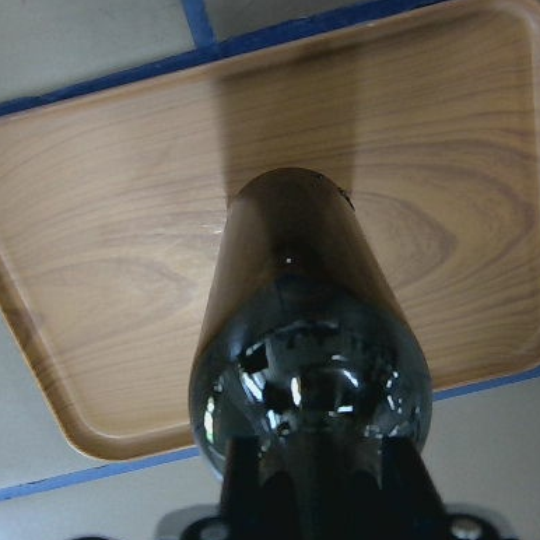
Needed: the hand-frame displacement taking the fingertips to the tray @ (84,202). That's 110 mm to the left, 60 mm up and 185 mm forward.
